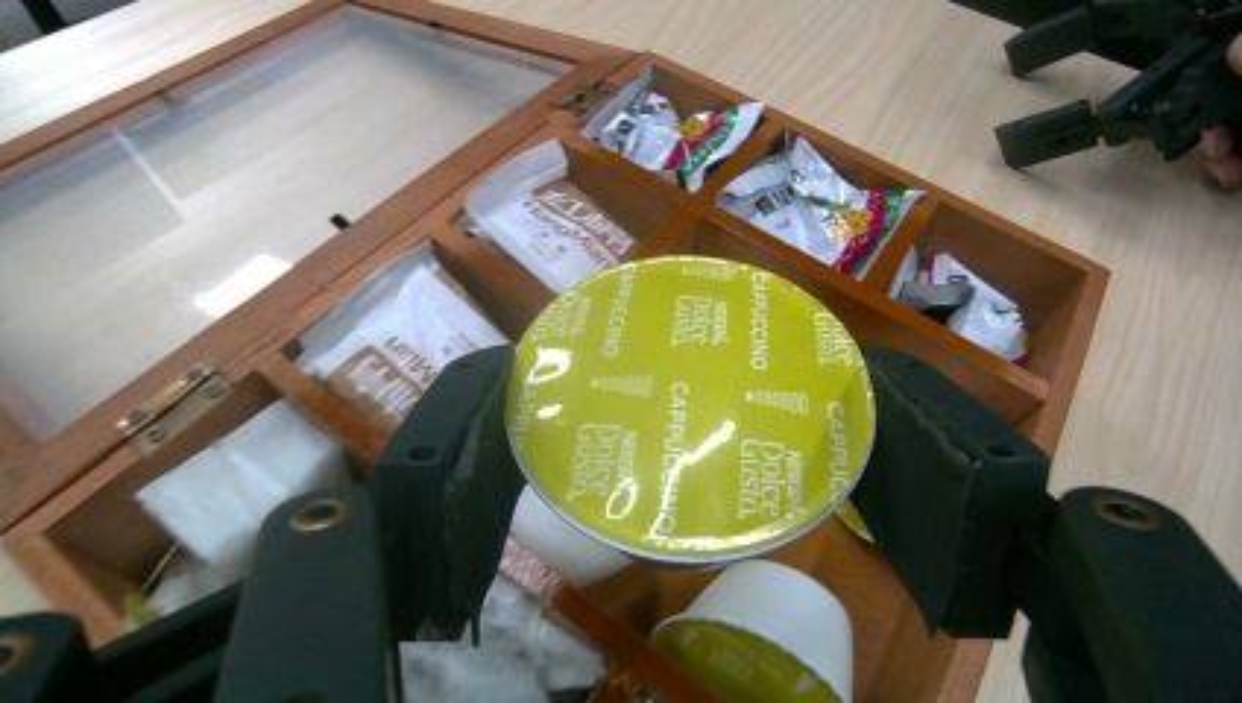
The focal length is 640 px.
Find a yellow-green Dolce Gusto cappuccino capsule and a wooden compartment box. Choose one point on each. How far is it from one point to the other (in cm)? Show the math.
Yellow-green Dolce Gusto cappuccino capsule: pixel (692, 411), depth ≈ 8.9 cm
Wooden compartment box: pixel (89, 546), depth ≈ 15.0 cm
Offset across the image ≈ 14.2 cm
Depth offset = 15.0 - 8.9 = 6.1 cm
Total distance = sqrt(offset across the image^2 + depth offset^2) = sqrt(14.2^2 + 6.1^2) = 15.5 cm
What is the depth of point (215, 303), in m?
0.233
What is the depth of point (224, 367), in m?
0.171
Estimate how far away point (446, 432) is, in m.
0.075
